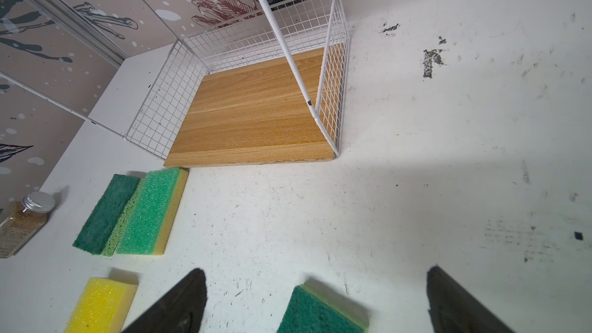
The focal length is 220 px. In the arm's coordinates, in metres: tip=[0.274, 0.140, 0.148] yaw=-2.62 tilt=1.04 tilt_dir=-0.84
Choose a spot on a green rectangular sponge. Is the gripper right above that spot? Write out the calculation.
Green rectangular sponge: pixel (91, 240)
Where the gripper would land: (363, 286)
Gap right in the image ≈ -0.403 m
Gap up in the image ≈ 0.061 m
Image right, in the arm's axes = (cos(yaw), sin(yaw)) = (cos(-2.62), sin(-2.62)) = (-0.867, -0.498)
Image up, in the arm's axes = (-sin(yaw), cos(yaw)) = (0.498, -0.867)
Move = gap right * image right + gap up * image up = -0.403 * (-0.867, -0.498) + 0.061 * (0.498, -0.867) = (0.380, 0.148) m
Target = tip + move = (0.274, 0.140) + (0.380, 0.148) = (0.654, 0.288) m
Distance to move = sqrt(0.380^2 + 0.148^2) = 0.408 m
Lined up (within 0.02 m)? 0.408 >= 0.02, so no
